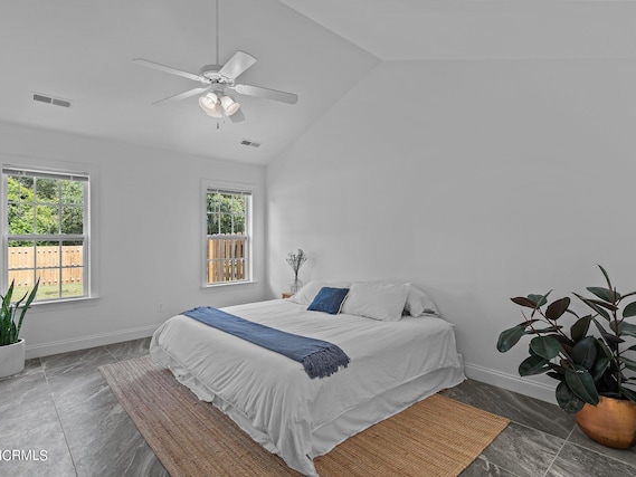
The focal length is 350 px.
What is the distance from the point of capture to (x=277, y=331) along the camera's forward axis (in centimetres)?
287

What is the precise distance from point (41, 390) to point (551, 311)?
4136 millimetres

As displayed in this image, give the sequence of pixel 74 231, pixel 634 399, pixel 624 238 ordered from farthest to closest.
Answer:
pixel 74 231 > pixel 624 238 > pixel 634 399

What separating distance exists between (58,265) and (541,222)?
505cm

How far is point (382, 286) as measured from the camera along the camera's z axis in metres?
3.66

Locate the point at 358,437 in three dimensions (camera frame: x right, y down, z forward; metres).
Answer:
(0.27, 1.33, 2.36)

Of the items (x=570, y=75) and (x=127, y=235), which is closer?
(x=570, y=75)

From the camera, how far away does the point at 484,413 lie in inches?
107

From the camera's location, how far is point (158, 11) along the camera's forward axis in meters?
2.79

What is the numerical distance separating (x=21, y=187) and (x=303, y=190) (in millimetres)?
3374

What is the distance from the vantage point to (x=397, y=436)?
2.39 meters

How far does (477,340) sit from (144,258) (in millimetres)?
4031

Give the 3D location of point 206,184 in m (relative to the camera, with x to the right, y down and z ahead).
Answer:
(-1.66, -0.79, 5.15)

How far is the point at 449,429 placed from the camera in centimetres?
249

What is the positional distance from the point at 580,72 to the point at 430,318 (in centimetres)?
234

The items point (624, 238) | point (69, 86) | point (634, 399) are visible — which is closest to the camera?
point (634, 399)

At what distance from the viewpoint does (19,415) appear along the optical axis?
101 inches

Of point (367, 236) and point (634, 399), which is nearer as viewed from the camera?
point (634, 399)

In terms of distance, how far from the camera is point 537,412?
9.06 feet

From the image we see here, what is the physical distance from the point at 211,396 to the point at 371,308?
5.34ft

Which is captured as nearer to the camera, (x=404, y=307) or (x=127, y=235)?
(x=404, y=307)

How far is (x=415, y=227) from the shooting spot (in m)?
3.83

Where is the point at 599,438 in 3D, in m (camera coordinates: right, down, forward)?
(1.80, 1.28, 2.32)
